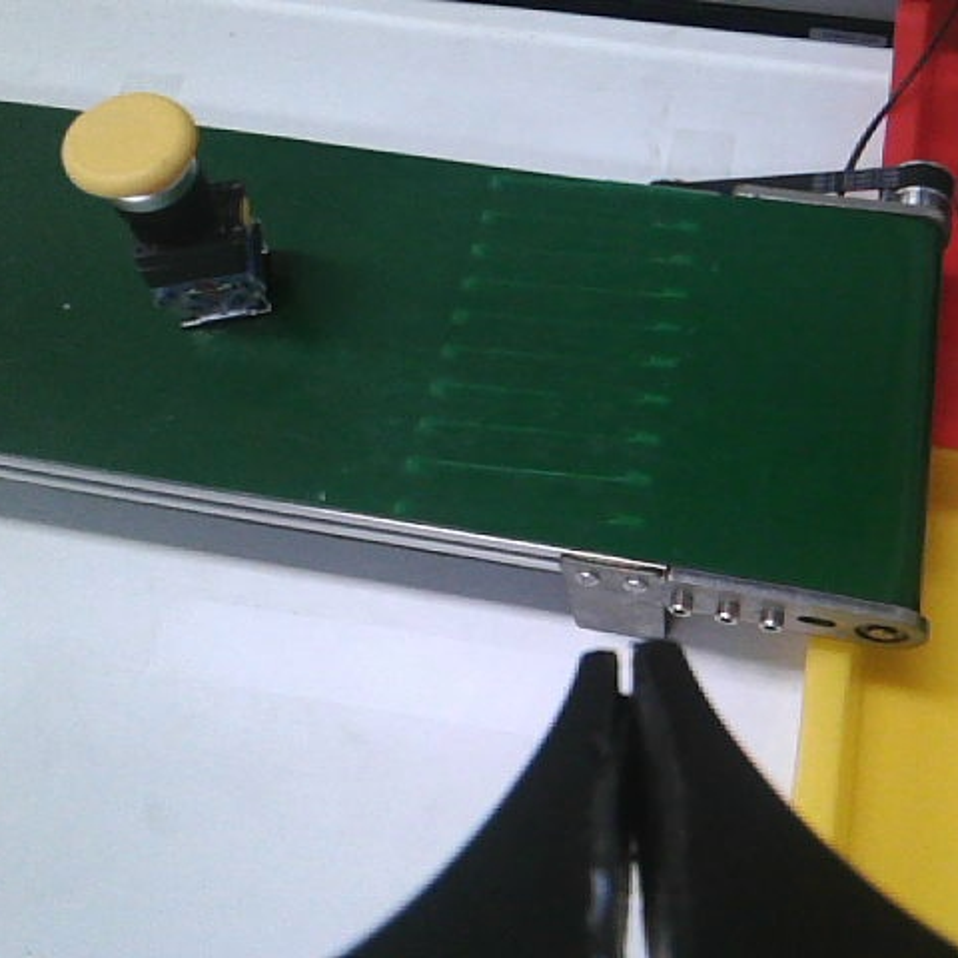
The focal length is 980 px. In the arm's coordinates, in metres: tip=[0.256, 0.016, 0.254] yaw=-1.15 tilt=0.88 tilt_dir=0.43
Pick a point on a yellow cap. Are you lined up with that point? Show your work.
Yellow cap: at (134, 144)
Spot straight below the gripper: (663, 920)
Offset right in the image ≈ -0.149 m
Offset up in the image ≈ 0.200 m
Image right, in the arm's axes = (cos(yaw), sin(yaw)) = (cos(-1.15), sin(-1.15)) = (0.408, -0.913)
Image up, in the arm's axes = (-sin(yaw), cos(yaw)) = (0.913, 0.408)
Move = offset right · image right + offset up · image up = -0.149 · (0.408, -0.913) + 0.200 · (0.913, 0.408) = (0.122, 0.218) m
Target = tip + move = (0.256, 0.016) + (0.122, 0.218) = (0.378, 0.234) m
Length of the move = √(0.122² + 0.218²) = 0.250 m
Lined up (within 0.02 m)? 0.250 ≥ 0.02, so no
